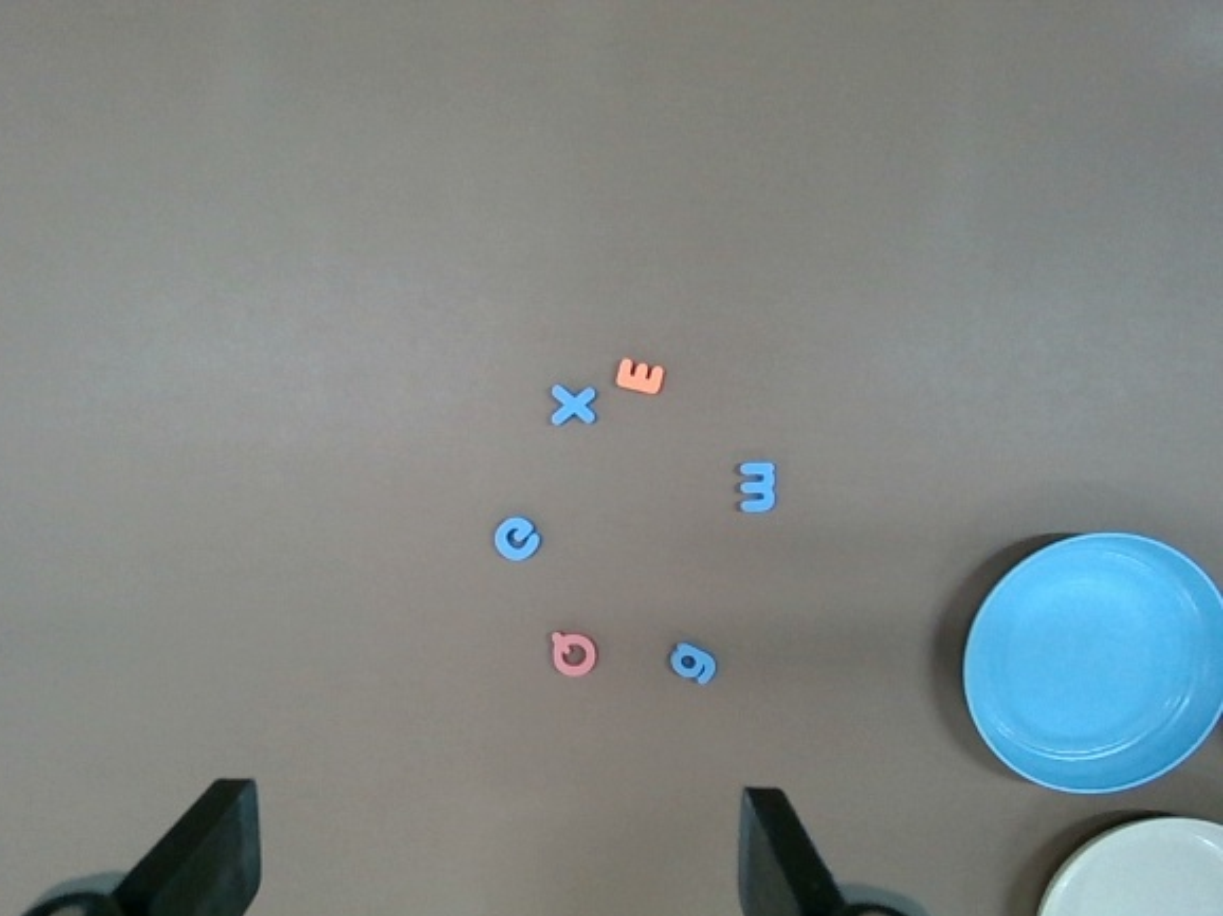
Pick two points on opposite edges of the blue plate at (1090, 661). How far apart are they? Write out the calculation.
Actual size ≈ 19.7 cm
Edge pixels: (1091, 534), (1091, 794)
Apparent size = 794 - 534 = 260 px
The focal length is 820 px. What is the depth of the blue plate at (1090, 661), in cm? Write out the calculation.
Distance = focal length × actual size / apparent size = 820 × 19.7 / 260 = 62.1 cm
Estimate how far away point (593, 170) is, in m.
0.594
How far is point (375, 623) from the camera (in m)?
0.635
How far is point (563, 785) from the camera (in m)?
0.645
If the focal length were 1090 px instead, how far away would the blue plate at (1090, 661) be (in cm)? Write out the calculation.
Distance = focal length × actual size / apparent size = 1090 × 19.7 / 260 = 82.6 cm
